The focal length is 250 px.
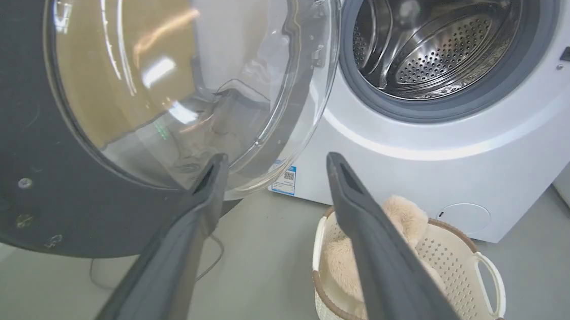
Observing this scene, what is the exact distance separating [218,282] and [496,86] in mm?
676

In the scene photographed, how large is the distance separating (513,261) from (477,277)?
0.292 m

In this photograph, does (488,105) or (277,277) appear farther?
(277,277)

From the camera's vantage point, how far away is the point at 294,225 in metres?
0.686

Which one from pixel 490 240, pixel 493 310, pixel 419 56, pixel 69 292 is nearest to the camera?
pixel 493 310

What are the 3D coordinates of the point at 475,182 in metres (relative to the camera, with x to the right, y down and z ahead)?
(0.406, 0.048, 0.528)

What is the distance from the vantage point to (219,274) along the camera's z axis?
0.579 meters

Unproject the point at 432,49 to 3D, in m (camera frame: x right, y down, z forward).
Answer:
(0.453, -0.342, 0.740)

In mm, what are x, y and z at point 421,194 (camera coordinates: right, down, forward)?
(319, 82, 590)

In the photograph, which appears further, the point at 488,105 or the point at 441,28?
the point at 441,28

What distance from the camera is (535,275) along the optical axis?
0.581m

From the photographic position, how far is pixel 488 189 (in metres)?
0.531

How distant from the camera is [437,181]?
21.86 inches

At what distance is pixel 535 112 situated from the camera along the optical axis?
1.407 ft

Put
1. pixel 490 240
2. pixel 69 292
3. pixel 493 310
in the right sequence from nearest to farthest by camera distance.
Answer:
pixel 493 310, pixel 69 292, pixel 490 240

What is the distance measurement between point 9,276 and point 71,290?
175 millimetres

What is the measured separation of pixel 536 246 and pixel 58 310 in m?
1.151

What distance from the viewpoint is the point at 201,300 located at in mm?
532

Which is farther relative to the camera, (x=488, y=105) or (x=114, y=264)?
(x=114, y=264)

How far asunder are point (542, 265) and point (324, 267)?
581 millimetres

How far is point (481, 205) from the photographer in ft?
1.843

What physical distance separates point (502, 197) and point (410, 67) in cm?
46.5

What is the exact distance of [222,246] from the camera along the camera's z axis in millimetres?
634
